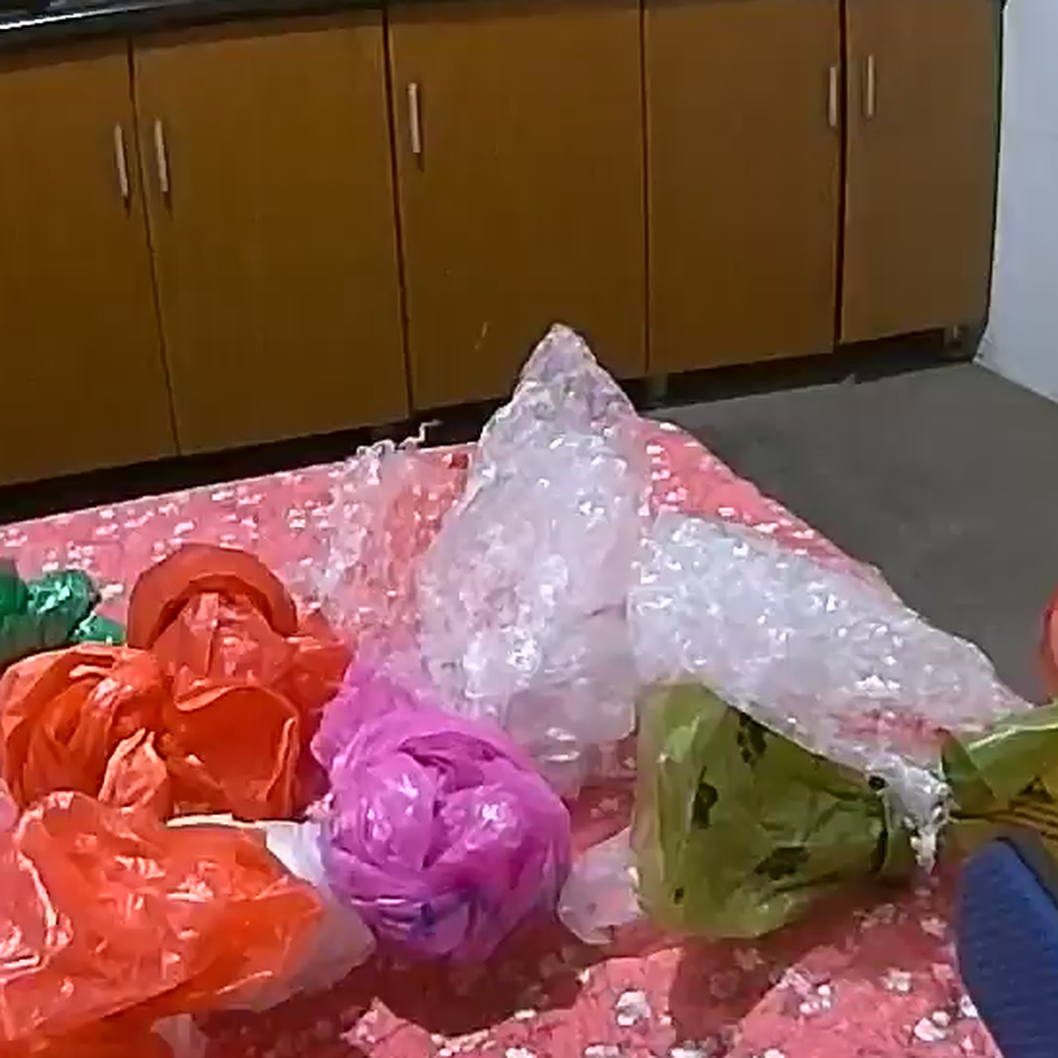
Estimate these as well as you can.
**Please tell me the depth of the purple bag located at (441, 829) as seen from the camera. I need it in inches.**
That's 12.0 inches.

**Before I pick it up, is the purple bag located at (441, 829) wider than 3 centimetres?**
Yep

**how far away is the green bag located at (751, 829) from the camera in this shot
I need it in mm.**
About 315 millimetres.

